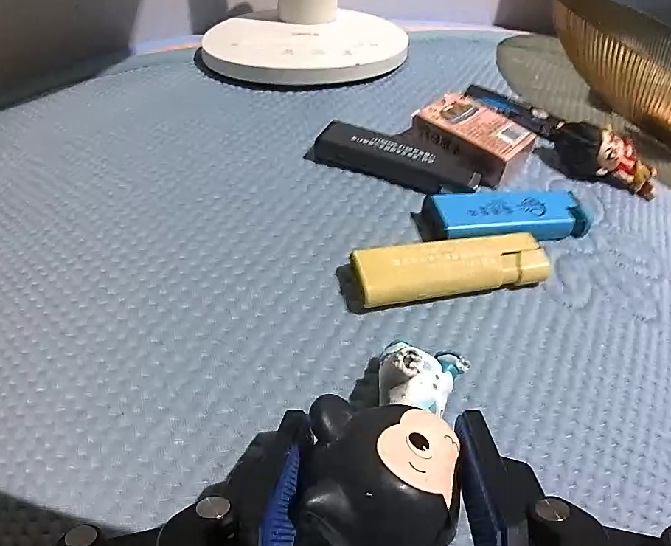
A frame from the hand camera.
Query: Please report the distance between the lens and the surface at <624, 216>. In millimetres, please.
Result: 213
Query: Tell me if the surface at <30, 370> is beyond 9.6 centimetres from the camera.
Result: yes
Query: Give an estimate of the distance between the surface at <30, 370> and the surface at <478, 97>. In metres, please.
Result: 0.285
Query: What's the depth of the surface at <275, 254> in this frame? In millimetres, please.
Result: 181
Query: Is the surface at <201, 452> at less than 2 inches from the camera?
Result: no
